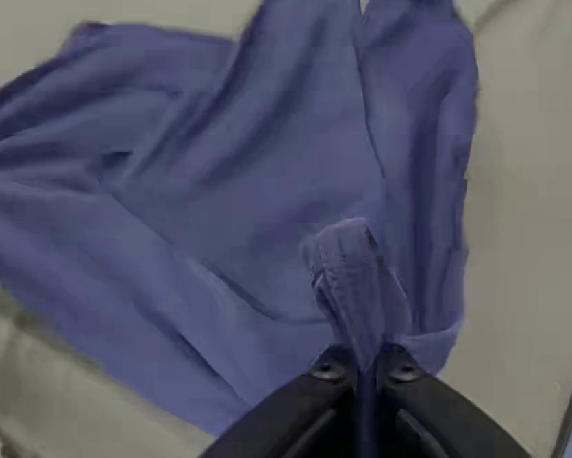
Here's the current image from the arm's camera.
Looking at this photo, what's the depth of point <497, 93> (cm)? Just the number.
31.3

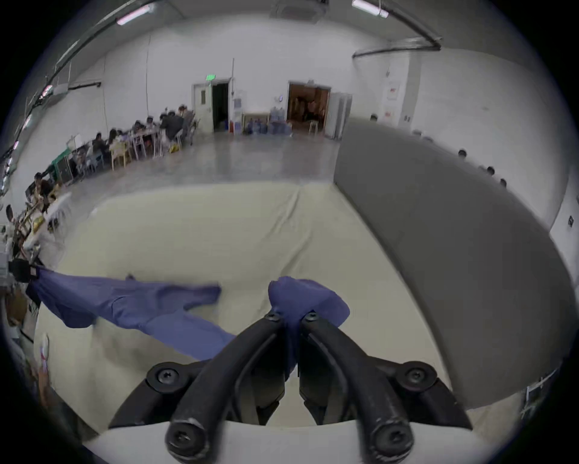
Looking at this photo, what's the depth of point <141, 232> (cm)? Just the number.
62.0

